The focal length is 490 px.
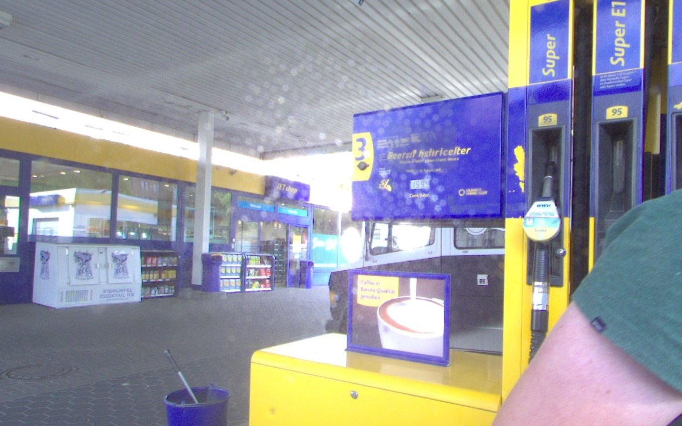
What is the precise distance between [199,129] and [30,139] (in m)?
3.87

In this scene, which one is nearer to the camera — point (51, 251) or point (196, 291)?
point (51, 251)

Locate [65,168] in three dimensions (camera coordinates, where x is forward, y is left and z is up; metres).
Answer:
(11.44, 6.41, 0.98)

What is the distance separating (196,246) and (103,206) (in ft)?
17.7

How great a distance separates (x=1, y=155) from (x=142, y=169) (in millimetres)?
2951

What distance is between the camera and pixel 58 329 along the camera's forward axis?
756cm

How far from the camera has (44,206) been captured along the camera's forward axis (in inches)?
418

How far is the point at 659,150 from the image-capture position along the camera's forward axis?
1.02 meters

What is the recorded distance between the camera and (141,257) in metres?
11.0

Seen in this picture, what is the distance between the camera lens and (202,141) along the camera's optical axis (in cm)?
1264

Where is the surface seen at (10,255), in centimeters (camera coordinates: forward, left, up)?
(951, 645, -81)

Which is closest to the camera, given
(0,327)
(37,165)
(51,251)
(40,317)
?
(0,327)

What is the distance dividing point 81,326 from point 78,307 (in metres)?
1.86

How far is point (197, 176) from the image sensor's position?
1319 centimetres

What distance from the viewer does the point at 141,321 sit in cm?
879

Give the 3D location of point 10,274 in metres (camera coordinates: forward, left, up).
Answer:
(9.51, 6.45, -1.16)

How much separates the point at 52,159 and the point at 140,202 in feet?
24.6

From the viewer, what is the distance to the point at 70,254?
9.60m

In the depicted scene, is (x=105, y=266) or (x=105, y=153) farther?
(x=105, y=153)

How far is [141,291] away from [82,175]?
377 cm

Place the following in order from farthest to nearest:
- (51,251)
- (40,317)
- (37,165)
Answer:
(37,165)
(51,251)
(40,317)

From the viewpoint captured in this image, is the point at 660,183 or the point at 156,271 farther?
the point at 156,271

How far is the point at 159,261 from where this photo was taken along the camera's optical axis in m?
11.7
